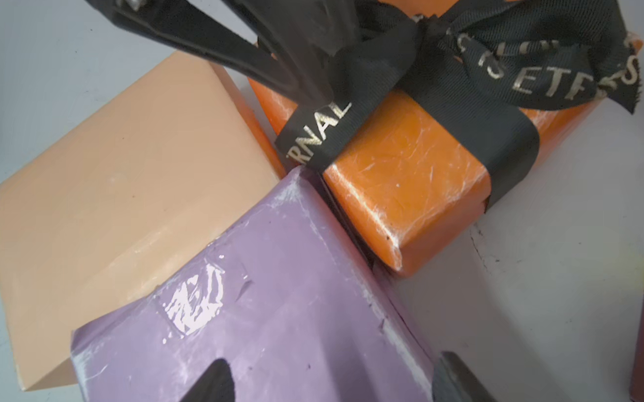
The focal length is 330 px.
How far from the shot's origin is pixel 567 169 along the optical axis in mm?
215

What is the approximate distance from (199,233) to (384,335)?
10.1cm

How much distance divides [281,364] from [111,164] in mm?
149

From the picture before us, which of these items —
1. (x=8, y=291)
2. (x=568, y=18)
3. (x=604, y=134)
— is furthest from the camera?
(x=604, y=134)

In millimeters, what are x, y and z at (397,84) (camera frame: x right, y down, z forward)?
(37, -54, 163)

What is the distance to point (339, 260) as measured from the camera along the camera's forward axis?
0.146 m

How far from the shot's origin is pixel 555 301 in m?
0.197

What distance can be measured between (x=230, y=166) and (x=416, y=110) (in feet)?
0.327

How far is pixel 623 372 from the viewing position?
0.186 m

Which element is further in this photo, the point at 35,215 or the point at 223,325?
the point at 35,215

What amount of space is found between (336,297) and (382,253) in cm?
3.1

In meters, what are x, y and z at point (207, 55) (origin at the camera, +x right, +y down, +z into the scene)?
(-0.045, -0.054, 0.125)

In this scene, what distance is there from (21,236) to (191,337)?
0.445 feet

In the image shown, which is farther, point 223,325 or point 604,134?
point 604,134

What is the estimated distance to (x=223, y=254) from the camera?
6.09 inches

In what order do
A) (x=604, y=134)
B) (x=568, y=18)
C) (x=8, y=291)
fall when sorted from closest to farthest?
(x=568, y=18) → (x=8, y=291) → (x=604, y=134)

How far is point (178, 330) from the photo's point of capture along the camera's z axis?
0.149 meters

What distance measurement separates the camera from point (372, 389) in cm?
13.2

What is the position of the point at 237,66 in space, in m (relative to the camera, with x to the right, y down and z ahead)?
(-0.034, -0.050, 0.128)

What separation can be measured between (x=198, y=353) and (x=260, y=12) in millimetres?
131

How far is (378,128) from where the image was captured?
0.160 meters

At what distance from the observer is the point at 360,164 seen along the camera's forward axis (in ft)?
0.514

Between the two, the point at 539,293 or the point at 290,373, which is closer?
the point at 290,373
